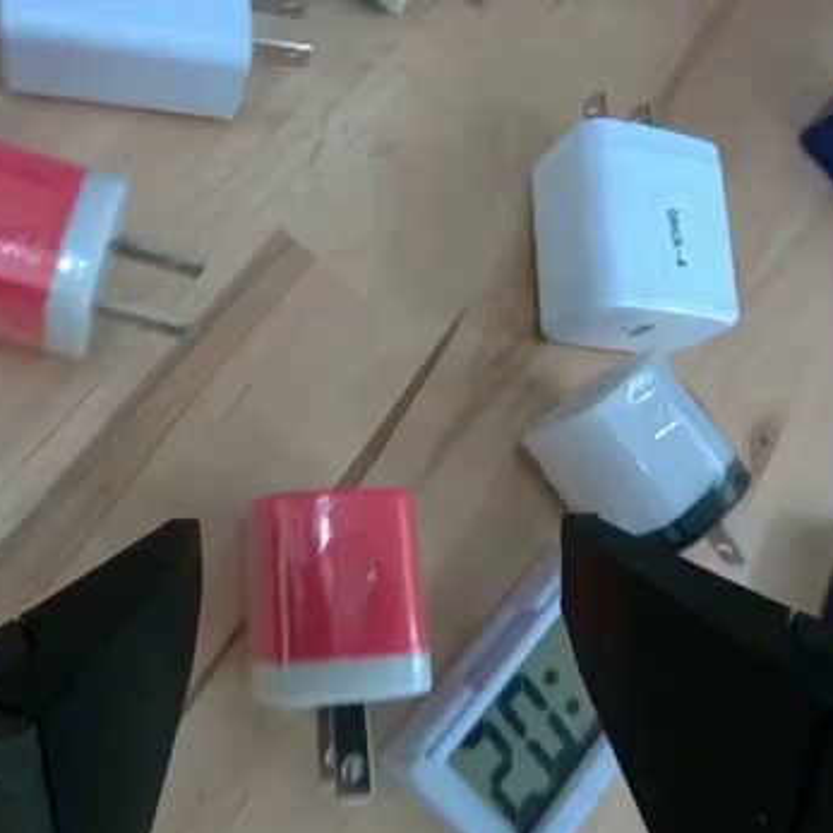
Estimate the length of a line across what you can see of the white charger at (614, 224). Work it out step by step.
Physical size ≈ 4.1 cm
Opposite edges: (534, 230), (725, 216)
Size in pixels = √((725 − 534)² + (230 − 216)²) = 192 px
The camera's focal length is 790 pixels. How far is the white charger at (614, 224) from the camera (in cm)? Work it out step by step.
Depth = focal length × physical size / size in pixels = 790 × 4.1 / 192 = 16.9 cm
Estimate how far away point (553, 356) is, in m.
0.186
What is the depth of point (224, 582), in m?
0.151
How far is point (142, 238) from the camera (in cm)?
16.1
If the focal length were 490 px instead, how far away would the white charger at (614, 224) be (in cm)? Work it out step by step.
Depth = focal length × physical size / size in pixels = 490 × 4.1 / 192 = 10.5 cm
